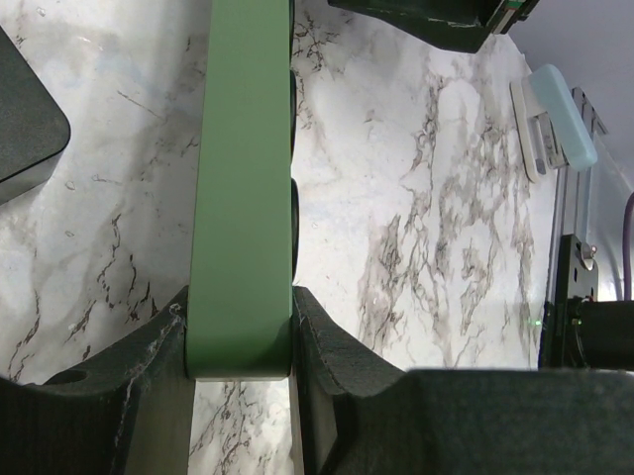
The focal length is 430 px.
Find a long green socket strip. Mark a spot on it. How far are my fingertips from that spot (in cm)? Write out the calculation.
Where the fingertips would meet: pixel (246, 297), depth ≈ 14.9 cm
Long green socket strip: pixel (241, 261), depth ≈ 11.9 cm
Forward = object depth - fingertip depth = 11.9 - 14.9 = -3.0 cm
Right of the fingertips ≈ 0.0 cm
Down from the fingertips ≈ -1.4 cm
Straight-line distance = √(forward² + right² + down²) = √((-3.0)² + 0.0² + (-1.4)²) = 3.3 cm
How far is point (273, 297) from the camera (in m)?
0.116
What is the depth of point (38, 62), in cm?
16.2
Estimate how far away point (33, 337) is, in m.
0.147
